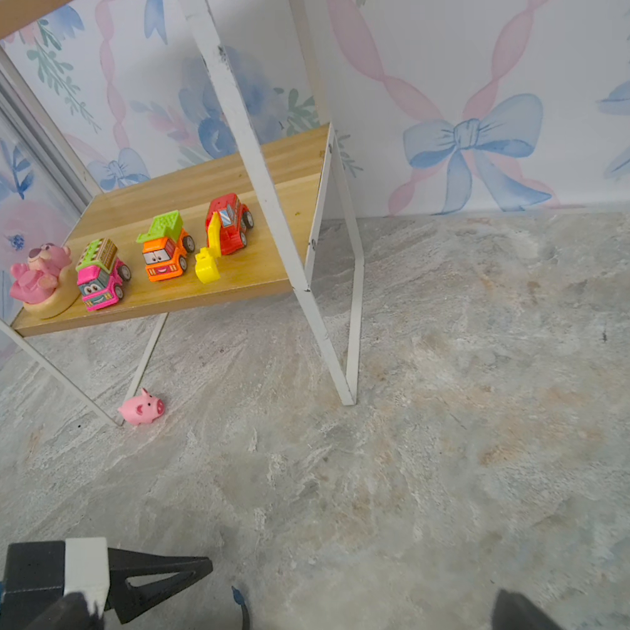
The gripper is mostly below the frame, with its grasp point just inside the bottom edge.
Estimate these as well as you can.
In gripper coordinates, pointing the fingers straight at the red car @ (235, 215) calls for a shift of 4 centimeters left and 5 centimeters up.
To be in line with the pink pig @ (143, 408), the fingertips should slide 16 centimeters left.
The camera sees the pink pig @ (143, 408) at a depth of 47 centimeters.
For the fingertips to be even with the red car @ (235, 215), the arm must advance 27 centimeters.
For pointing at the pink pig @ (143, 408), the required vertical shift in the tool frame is down.
